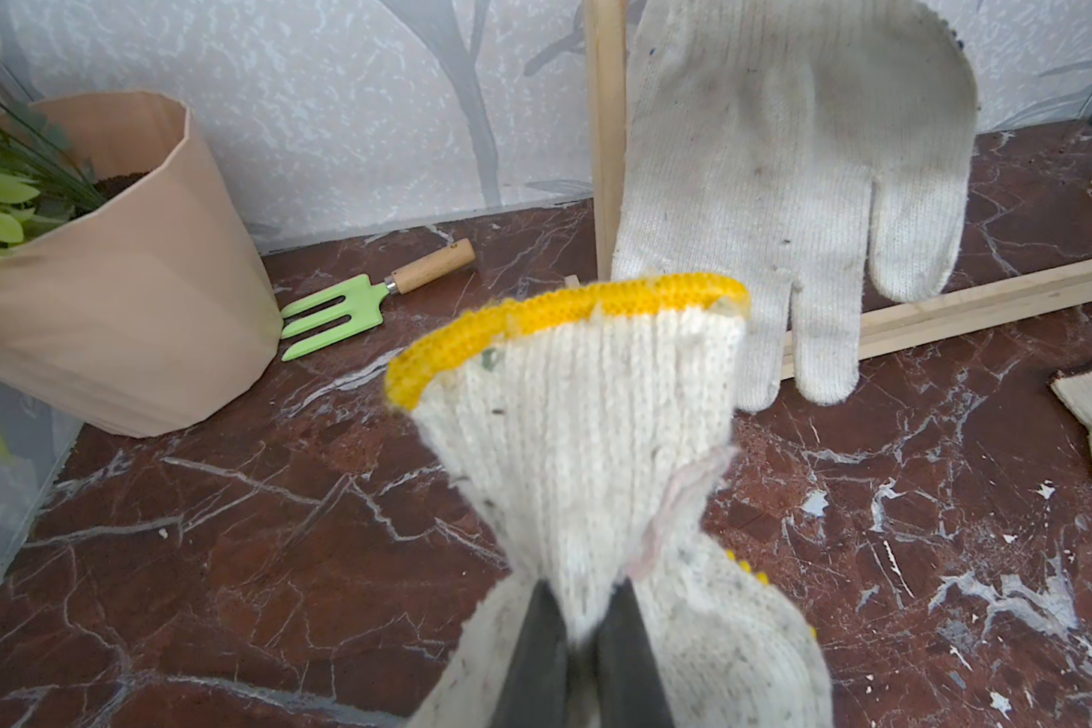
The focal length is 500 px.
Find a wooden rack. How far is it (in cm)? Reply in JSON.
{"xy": [1017, 293], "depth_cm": 40.3}
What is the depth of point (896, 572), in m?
0.312
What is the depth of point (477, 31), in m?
0.481
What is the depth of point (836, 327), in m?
0.197
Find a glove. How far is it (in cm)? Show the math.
Location: (802, 82)
Opposite edges: (632, 123), (970, 151)
Size in pixels = sqrt((970 - 632)^2 + (151 - 123)^2) = 339 px
True size ≈ 10.9 cm
Distance from the camera = focal length * true size / size in pixels = 500 * 10.9 / 339 = 16.1 cm
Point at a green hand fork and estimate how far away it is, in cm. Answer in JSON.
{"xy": [358, 306], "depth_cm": 47.2}
